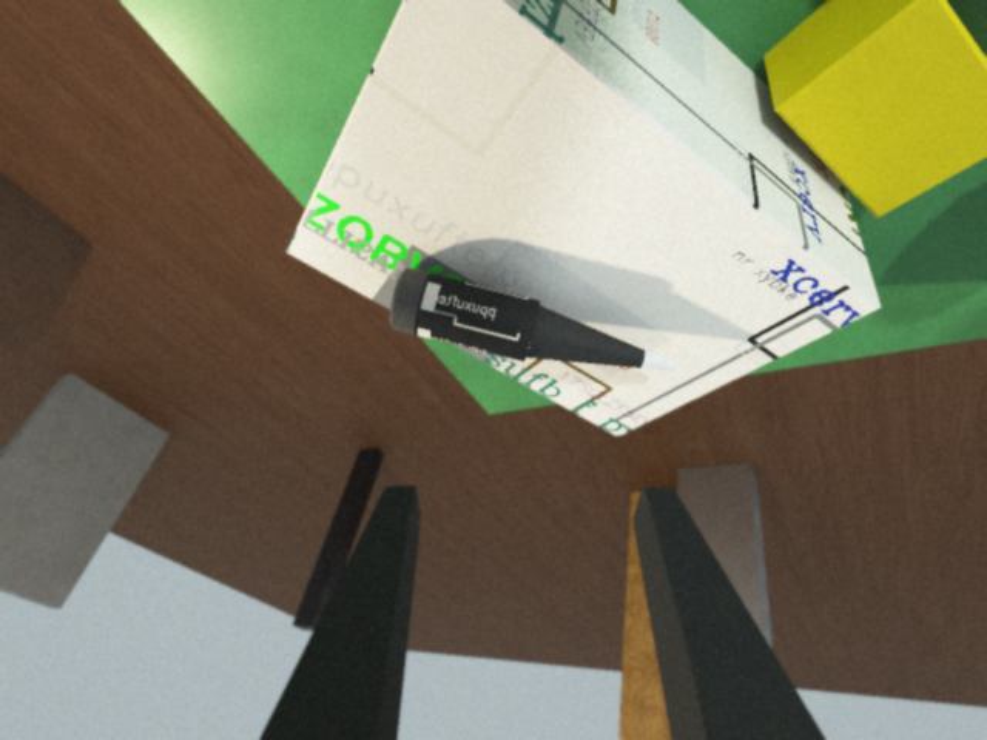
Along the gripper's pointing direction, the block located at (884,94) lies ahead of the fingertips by 4 inches.
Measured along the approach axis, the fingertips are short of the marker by 2 inches.
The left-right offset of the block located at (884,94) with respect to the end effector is 4 inches to the right.
